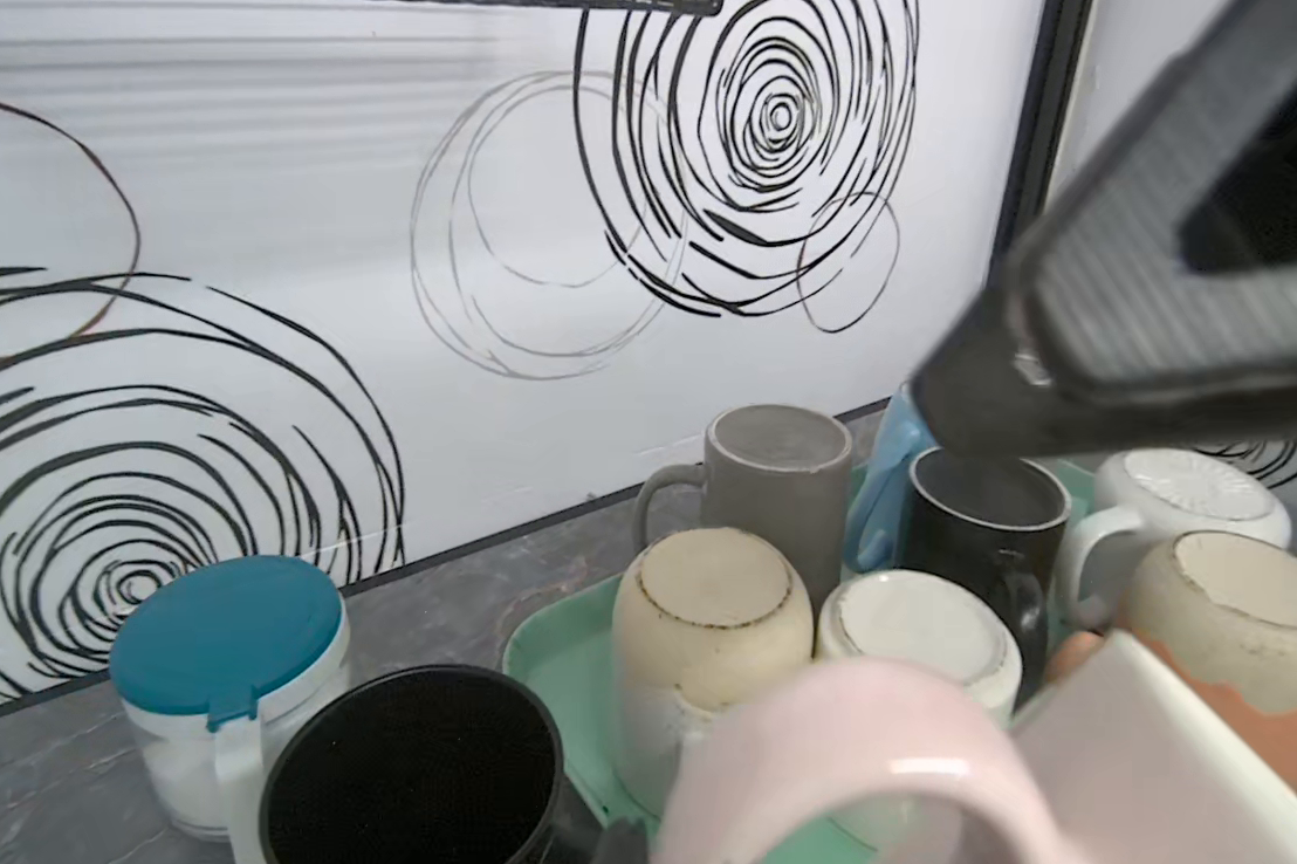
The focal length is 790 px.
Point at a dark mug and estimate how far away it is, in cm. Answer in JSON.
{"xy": [959, 507], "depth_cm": 39.0}
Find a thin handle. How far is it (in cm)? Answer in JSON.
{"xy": [1116, 522], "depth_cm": 41.3}
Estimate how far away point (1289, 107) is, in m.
0.078
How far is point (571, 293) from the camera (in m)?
0.545
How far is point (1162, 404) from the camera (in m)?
0.080
